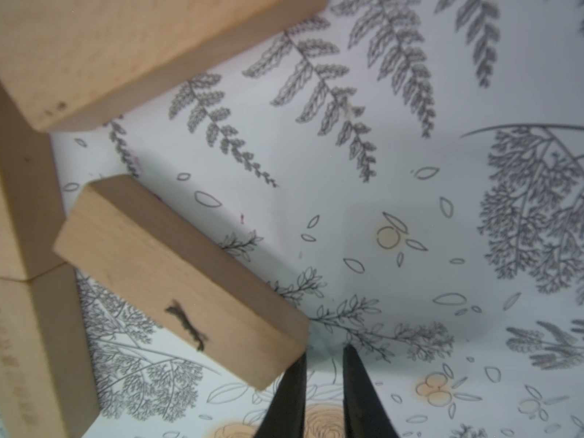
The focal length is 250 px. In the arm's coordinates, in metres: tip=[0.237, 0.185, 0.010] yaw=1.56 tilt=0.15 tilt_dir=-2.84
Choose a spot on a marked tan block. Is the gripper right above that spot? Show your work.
Marked tan block: at (124, 238)
Going straight down, the gripper lands at: (323, 357)
Offset right in the image ≈ -0.053 m
Offset up in the image ≈ 0.053 m
Image right, in the arm's axes = (cos(yaw), sin(yaw)) = (cos(1.56), sin(1.56)) = (0.011, 1.000)
Image up, in the arm's axes = (-sin(yaw), cos(yaw)) = (-1.000, 0.011)
Move = offset right · image right + offset up · image up = -0.053 · (0.011, 1.000) + 0.053 · (-1.000, 0.011) = (-0.054, -0.052) m
Target = tip + move = (0.237, 0.185) + (-0.054, -0.052) = (0.183, 0.133) m
Length of the move = √((-0.054)² + (-0.052)²) = 0.075 m
Lined up (within 0.02 m)? 0.075 ≥ 0.02, so no
